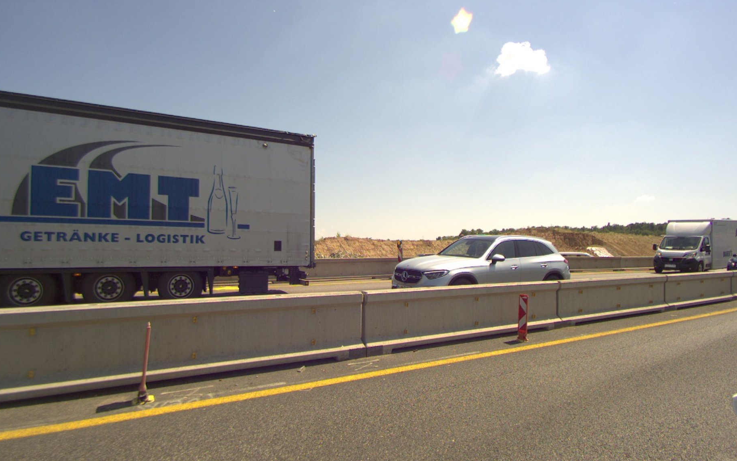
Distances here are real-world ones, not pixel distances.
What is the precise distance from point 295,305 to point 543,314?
4585mm

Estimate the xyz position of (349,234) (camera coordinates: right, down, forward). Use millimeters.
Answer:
(-3341, 623, 68001)

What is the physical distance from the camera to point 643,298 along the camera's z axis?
29.1ft

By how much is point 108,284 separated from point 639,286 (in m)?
11.4

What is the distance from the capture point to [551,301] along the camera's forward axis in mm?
7167

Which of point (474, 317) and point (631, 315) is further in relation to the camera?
point (631, 315)

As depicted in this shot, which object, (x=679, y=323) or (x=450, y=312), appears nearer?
(x=450, y=312)

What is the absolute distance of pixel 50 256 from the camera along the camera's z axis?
7.44 metres

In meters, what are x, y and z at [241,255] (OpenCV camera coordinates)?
(-2.89, 0.55, 9.00)

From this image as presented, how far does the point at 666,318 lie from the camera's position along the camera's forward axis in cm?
794

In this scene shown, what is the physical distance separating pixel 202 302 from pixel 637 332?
683 cm

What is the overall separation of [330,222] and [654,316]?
7.24 metres

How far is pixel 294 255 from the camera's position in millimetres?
9552

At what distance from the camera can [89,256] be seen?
772 cm

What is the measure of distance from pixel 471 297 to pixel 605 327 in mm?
2745

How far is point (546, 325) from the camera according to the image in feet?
22.6

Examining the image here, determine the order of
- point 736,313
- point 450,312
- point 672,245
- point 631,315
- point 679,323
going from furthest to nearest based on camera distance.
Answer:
1. point 672,245
2. point 736,313
3. point 631,315
4. point 679,323
5. point 450,312

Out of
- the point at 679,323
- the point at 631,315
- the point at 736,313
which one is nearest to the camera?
the point at 679,323

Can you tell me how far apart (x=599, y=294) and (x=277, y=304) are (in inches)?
258

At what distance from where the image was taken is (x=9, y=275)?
23.9 ft

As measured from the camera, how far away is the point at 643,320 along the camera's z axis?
7.73 meters

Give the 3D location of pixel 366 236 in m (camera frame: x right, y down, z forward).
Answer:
(-0.37, 0.96, 69.60)

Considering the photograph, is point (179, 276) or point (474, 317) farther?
point (179, 276)
